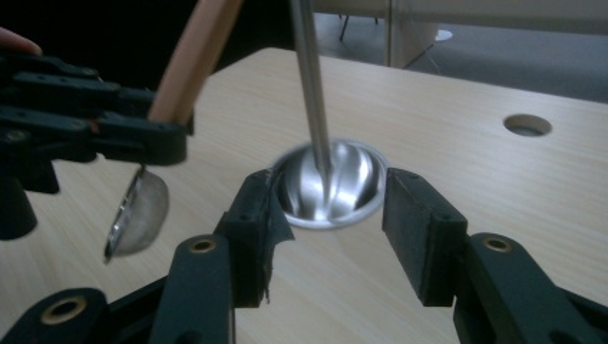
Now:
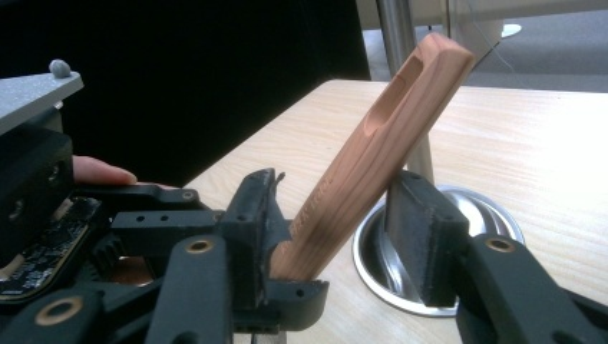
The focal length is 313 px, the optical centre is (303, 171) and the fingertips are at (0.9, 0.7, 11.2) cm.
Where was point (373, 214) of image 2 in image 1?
[285, 158]
